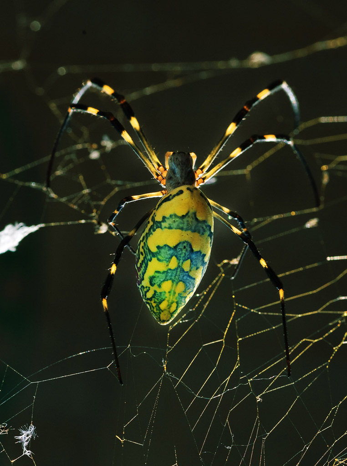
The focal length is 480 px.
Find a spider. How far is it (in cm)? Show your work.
Pixel: (179, 213)
Opposite edges: (121, 383), (184, 153)
Span in pixels = sqrt((184 - 121)^2 + (383 - 153)^2) = 238 px
Actual span: about 3.3 cm
Depth = focal length * actual span / span in pixels = 480 * 3.3 / 238 = 6.7 cm
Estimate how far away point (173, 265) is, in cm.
6.4
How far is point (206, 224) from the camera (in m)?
0.07
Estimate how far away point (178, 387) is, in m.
0.09
